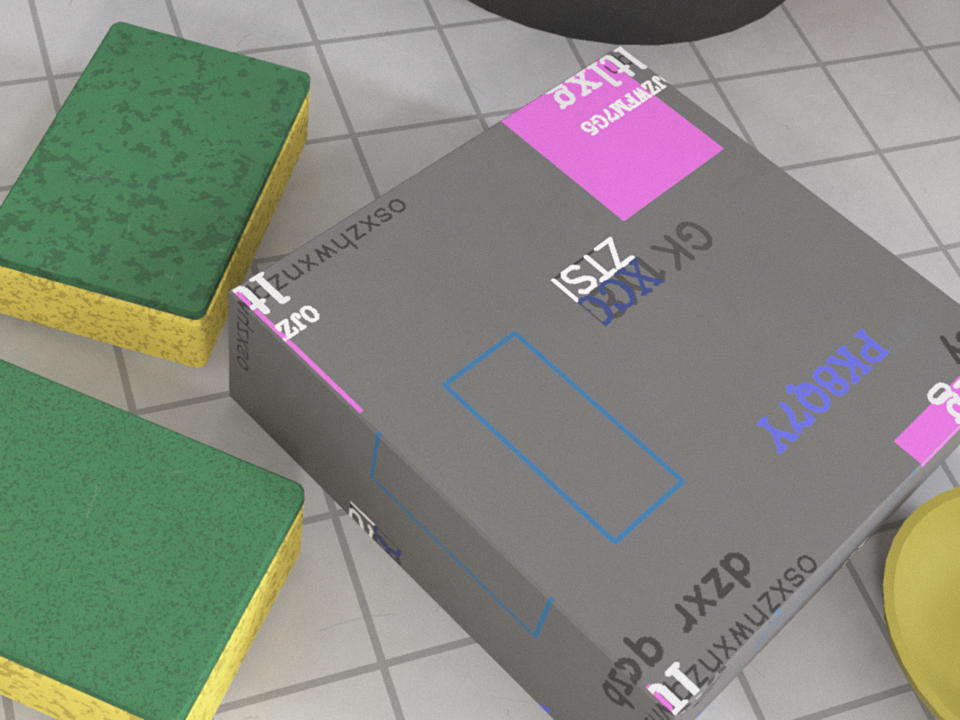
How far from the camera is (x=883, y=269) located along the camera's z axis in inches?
16.12

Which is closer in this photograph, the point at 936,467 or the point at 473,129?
the point at 936,467

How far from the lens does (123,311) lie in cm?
40.1

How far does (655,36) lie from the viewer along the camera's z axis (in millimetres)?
527

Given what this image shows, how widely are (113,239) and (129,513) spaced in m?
0.09

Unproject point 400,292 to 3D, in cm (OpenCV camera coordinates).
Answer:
(-2.2, -1.8, 37.9)

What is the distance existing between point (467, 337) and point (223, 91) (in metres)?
0.13

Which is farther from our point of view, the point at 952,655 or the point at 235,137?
the point at 235,137

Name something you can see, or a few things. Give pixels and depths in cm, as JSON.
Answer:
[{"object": "sponge", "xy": [151, 193], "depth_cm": 41.4}]

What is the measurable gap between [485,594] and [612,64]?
7.19 inches

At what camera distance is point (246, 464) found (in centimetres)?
36.1

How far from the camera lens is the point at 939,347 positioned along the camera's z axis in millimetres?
395

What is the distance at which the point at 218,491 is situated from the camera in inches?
13.98

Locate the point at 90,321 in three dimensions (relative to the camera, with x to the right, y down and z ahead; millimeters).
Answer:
(-115, -11, 409)

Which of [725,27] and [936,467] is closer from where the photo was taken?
[936,467]

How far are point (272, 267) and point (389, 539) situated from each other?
8.1 centimetres

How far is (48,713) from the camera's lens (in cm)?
34.8

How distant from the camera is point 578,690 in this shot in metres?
0.35
